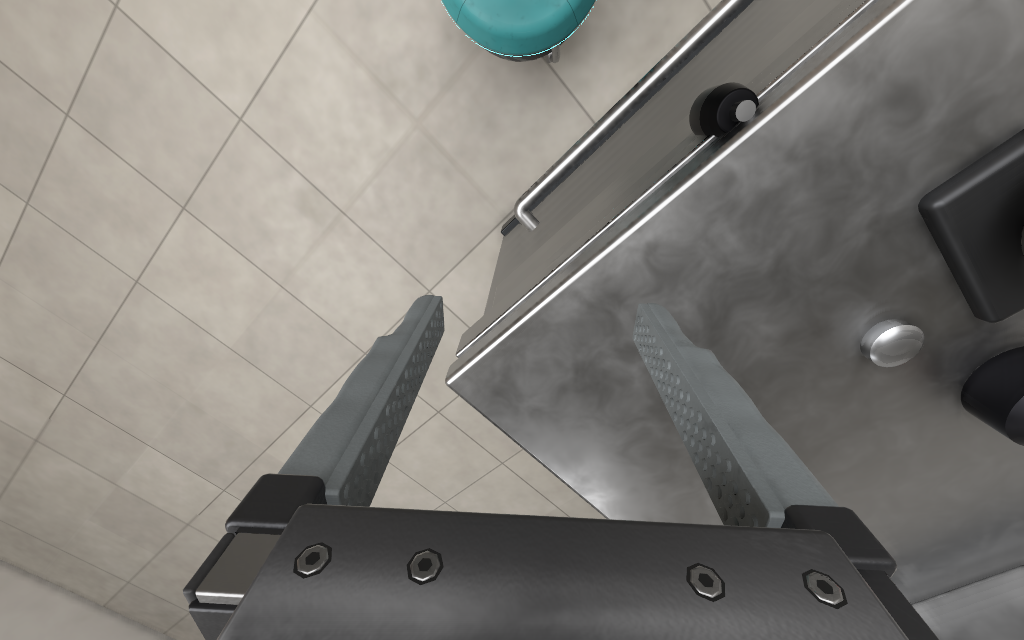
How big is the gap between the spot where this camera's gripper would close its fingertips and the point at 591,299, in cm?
34.2

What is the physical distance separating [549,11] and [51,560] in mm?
3793

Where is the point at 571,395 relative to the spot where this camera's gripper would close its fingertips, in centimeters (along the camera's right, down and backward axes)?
(7.4, 10.9, -39.5)

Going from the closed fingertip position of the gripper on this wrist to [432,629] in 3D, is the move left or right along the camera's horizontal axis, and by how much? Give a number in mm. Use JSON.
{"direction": "left", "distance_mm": 21}

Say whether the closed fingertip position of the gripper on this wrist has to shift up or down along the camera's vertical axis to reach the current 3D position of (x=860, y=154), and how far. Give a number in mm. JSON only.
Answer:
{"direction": "up", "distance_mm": 172}

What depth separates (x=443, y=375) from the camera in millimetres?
1640

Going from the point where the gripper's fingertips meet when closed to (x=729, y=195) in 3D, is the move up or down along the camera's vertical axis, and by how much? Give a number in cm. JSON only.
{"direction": "up", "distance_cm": 13.7}

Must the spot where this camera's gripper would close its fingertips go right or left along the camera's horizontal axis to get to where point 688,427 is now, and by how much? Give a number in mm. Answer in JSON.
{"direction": "right", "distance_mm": 37}

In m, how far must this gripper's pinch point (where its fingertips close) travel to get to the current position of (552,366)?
0.383

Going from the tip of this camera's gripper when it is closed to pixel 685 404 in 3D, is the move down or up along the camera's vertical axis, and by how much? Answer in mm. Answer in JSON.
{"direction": "down", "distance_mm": 25}

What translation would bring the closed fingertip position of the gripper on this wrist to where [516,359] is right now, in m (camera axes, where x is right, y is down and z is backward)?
(-0.005, 0.055, -0.372)

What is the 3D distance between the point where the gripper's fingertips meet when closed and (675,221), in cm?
35.1

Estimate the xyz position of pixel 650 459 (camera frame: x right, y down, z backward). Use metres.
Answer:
(0.214, 0.216, -0.609)

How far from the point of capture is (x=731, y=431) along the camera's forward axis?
93 millimetres

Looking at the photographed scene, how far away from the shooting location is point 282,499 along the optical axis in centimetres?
7.0

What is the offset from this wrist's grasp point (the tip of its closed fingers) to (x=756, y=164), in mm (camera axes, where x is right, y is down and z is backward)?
(250, -165, -254)

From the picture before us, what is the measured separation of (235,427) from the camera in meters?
1.814

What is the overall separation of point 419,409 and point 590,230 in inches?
54.73

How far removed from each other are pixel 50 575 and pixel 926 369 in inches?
162.55

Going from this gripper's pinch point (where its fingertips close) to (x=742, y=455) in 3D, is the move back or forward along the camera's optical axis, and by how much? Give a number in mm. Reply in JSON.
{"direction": "back", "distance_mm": 81}
